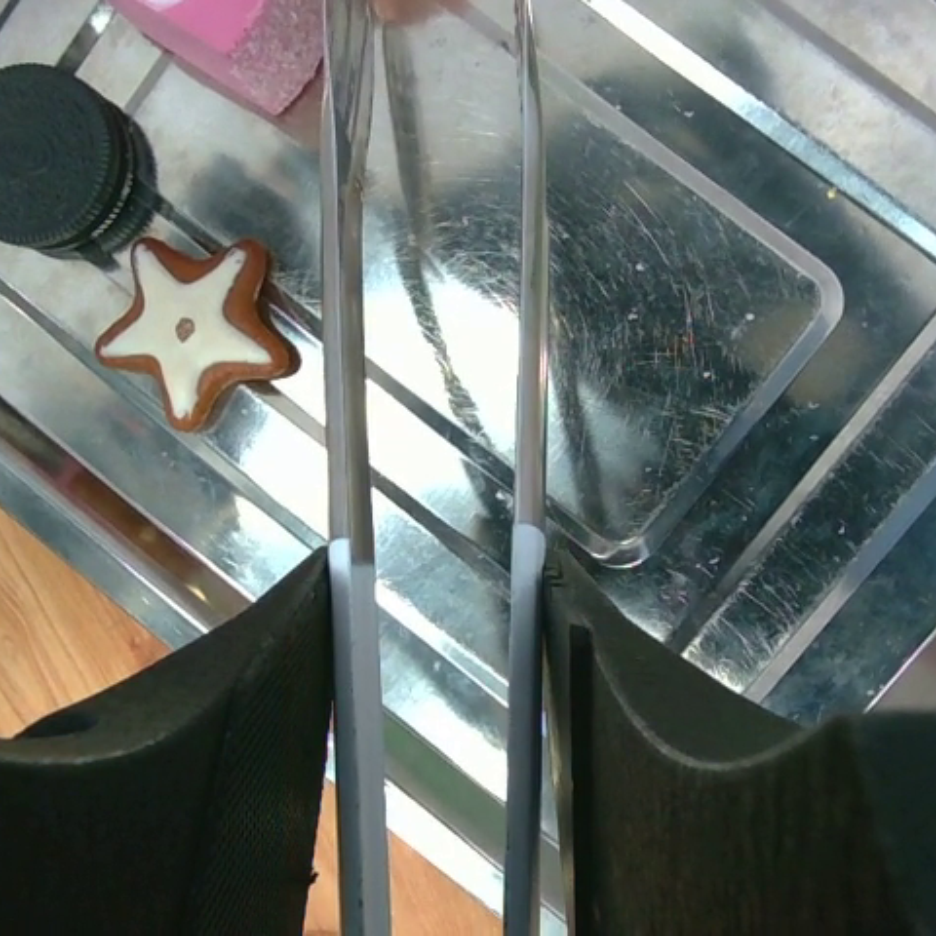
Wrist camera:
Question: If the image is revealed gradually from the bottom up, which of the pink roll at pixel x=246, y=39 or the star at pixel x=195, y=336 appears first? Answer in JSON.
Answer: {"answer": "the star"}

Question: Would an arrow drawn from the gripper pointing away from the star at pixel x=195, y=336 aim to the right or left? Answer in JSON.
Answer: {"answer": "right"}

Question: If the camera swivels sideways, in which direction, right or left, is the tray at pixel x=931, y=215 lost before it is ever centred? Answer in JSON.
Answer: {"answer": "left"}

